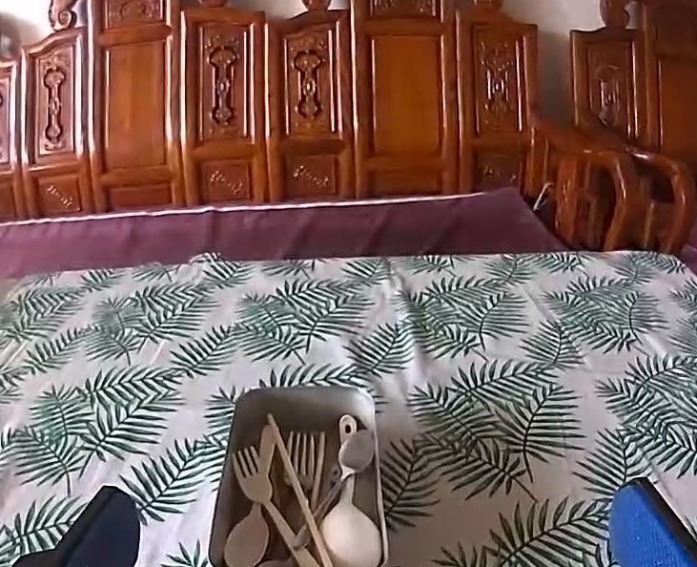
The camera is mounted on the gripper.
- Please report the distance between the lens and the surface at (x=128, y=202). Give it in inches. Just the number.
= 59
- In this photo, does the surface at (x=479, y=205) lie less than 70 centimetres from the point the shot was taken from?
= no
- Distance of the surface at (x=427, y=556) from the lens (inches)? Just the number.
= 16
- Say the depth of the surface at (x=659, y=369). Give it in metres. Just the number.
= 0.61
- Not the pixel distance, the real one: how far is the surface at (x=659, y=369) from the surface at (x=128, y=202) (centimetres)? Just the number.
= 134
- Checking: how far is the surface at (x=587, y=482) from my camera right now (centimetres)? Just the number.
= 47
